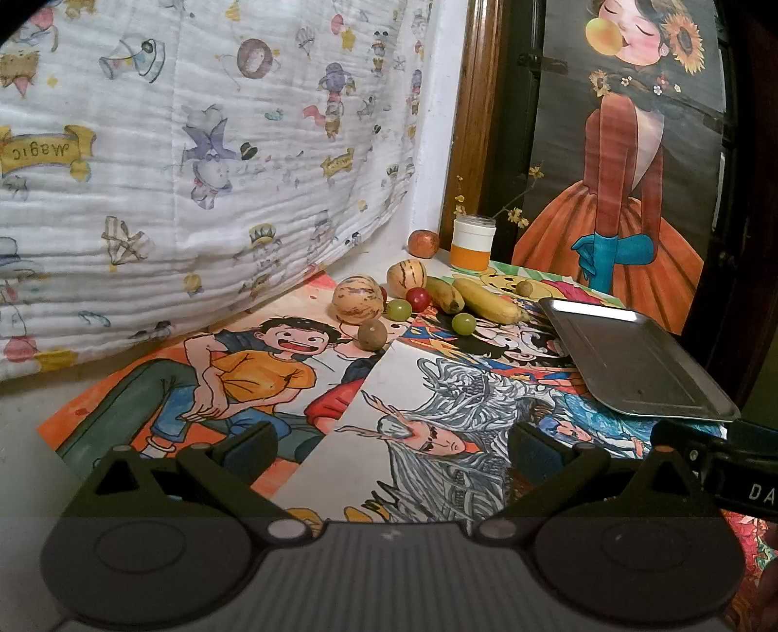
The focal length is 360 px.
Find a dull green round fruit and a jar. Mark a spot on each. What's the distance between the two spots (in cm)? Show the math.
Dull green round fruit: at (463, 323), depth ≈ 37.9 cm
Jar: at (474, 231), depth ≈ 64.7 cm
Offset across the image ≈ 19.9 cm
Depth offset = 64.7 - 37.9 = 26.8 cm
Straight-line distance = √(offset across the image² + depth offset²) = √(19.9² + 26.8²) = 33.4 cm
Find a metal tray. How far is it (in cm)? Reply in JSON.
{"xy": [627, 360], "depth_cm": 36.8}
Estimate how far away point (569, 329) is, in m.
0.440
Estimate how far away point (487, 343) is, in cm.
37.3
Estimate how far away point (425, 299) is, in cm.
42.5
